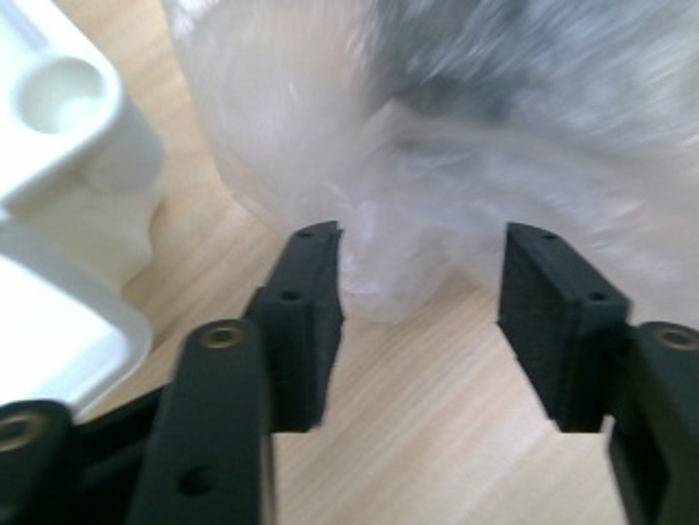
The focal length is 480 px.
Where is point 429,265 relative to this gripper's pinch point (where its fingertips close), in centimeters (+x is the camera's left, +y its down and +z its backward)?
(-0.8, -0.6, -4.6)

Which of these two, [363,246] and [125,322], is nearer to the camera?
[125,322]

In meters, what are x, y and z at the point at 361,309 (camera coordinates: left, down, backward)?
(-0.004, 0.015, -0.157)

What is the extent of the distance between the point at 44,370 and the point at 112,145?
98 mm

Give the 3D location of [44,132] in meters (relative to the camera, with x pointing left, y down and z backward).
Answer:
(0.054, -0.023, -0.089)

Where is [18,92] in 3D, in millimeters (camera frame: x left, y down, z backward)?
(58, -30, -89)

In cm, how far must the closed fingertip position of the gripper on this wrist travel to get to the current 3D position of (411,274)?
4.6

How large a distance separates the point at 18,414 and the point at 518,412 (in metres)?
0.13

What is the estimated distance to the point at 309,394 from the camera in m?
0.08

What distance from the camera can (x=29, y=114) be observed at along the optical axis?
8.9cm

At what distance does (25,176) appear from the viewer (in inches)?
3.26

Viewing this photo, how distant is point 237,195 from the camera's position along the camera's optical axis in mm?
166

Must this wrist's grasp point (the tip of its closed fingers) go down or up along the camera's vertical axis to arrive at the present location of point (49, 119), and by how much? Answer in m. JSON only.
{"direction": "up", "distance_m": 0.034}

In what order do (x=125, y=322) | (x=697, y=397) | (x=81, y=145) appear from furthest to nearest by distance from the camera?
(x=125, y=322) > (x=81, y=145) > (x=697, y=397)

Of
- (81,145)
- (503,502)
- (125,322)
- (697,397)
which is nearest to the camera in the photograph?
(697,397)

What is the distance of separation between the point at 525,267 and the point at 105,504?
7.8 cm

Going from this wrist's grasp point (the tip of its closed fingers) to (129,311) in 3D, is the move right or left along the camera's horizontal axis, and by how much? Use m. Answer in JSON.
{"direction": "left", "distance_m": 0.071}

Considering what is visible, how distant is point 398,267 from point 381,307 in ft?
0.05

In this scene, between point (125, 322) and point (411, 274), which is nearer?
point (125, 322)

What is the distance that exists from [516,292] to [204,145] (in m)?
0.12

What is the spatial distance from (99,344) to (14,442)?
101mm

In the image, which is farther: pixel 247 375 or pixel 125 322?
pixel 125 322

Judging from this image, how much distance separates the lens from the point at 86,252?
0.12m

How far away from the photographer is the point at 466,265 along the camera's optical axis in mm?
156

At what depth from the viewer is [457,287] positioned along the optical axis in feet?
0.52

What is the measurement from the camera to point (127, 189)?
0.11m

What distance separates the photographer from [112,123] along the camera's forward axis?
8.7 cm
